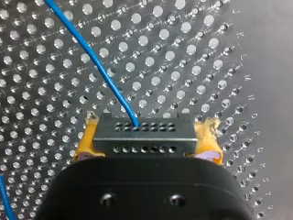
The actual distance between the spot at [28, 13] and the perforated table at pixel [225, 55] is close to 193 mm.
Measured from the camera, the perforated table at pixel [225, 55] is 274 mm away.
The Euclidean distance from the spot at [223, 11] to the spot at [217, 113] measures 104 mm.
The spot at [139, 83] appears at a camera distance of 296 mm.
